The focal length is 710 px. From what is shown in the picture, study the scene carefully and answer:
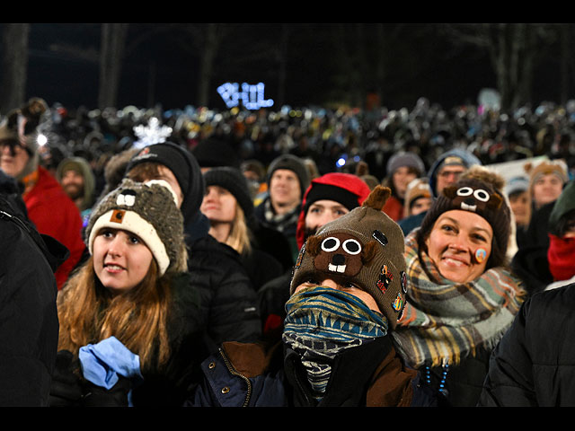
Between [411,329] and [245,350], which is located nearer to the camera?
[245,350]

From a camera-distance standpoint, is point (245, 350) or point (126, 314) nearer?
point (245, 350)

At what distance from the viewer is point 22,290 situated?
1.50m

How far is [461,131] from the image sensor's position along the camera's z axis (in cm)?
1677

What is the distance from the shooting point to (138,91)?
3672 cm

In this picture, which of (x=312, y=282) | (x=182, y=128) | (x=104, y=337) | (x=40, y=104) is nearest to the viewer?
(x=312, y=282)

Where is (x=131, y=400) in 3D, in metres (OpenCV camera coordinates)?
(-0.57, 0.68, 2.59)

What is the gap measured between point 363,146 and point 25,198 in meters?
11.4

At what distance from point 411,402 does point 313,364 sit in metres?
0.33

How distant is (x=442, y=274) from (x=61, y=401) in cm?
160

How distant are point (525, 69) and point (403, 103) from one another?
10541 mm

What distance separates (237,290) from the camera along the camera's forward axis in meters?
3.15

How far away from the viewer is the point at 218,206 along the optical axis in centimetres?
447

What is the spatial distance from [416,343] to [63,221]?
2653 mm

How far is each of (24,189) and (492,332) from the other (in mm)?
3215

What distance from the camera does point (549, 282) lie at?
3.44 metres

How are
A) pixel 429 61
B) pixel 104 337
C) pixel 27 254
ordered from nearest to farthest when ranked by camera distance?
pixel 27 254, pixel 104 337, pixel 429 61

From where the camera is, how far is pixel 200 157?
5.96 metres

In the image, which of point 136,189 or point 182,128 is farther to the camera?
point 182,128

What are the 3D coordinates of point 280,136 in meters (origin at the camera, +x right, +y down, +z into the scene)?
(-0.15, -1.81, 16.27)

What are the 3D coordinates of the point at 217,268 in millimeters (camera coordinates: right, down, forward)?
(-320, 241, 3248)

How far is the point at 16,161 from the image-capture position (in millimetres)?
4750

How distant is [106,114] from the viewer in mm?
18094
